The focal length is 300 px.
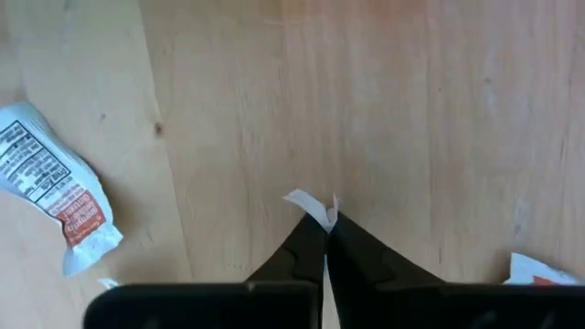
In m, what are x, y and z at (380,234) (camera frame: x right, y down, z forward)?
(0.030, 0.023, 0.102)

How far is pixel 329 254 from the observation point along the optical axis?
0.296ft

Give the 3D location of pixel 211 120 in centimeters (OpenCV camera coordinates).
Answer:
(-2.7, -1.5, 9.4)

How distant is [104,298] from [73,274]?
9.0 cm

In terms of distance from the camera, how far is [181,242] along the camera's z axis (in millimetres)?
103

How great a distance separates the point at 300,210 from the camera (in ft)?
0.33

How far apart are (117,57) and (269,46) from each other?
0.05 meters

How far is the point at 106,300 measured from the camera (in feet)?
0.12

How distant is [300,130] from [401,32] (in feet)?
0.14

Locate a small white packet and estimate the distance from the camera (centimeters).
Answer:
[313,206], 10.0 centimeters

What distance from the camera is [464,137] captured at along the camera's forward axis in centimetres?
9.5

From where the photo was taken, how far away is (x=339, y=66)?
9.1 cm

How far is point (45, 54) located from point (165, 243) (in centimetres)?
7.0

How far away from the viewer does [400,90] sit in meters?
0.09

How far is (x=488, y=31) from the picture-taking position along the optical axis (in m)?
0.09
